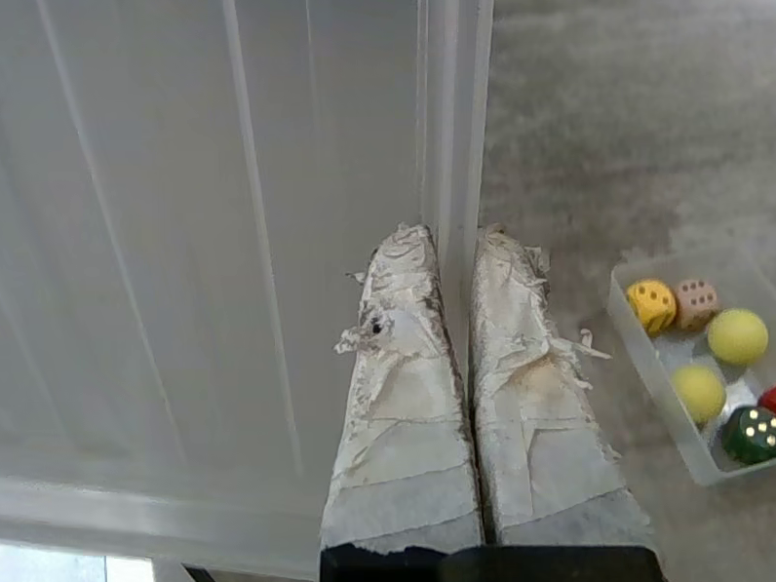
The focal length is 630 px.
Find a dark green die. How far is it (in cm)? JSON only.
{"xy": [752, 427], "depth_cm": 65.9}
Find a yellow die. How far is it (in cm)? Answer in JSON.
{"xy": [652, 300], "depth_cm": 74.5}
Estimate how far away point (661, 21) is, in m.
1.133
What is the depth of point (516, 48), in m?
1.110
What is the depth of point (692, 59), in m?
1.070
